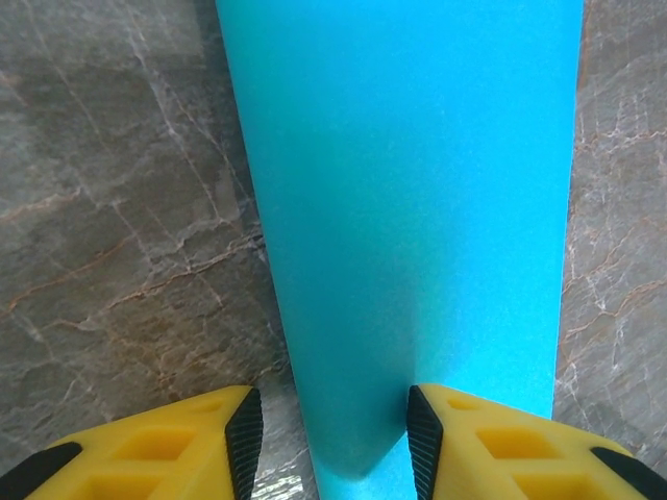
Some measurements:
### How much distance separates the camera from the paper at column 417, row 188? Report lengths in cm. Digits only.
8.8

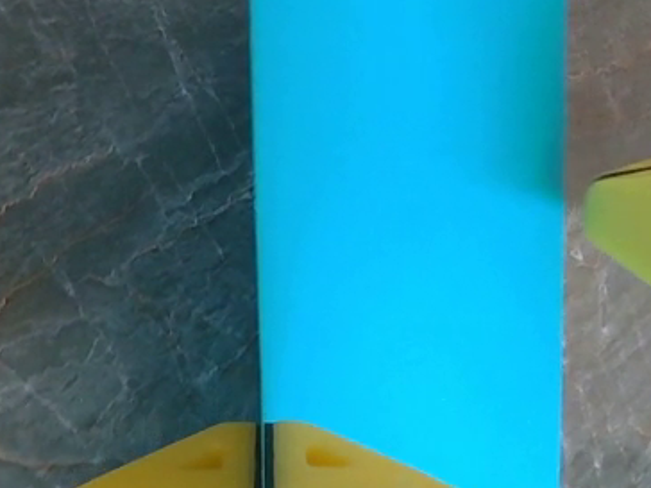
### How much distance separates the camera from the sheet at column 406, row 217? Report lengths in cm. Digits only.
17.3

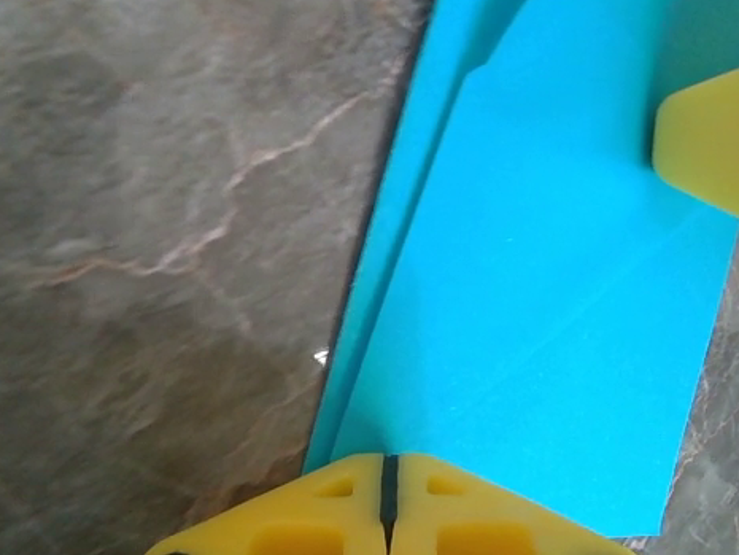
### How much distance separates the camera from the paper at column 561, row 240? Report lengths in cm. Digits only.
10.6

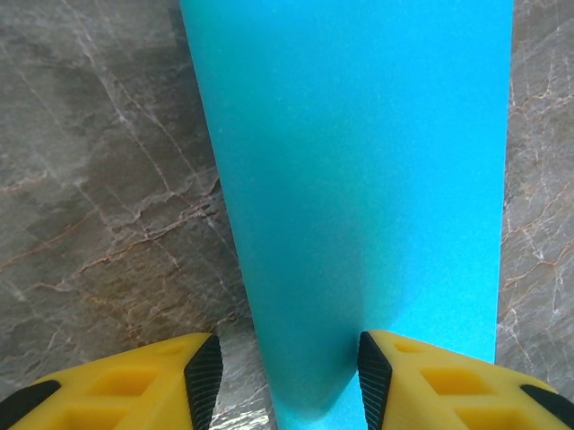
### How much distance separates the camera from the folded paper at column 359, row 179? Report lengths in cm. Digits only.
8.8

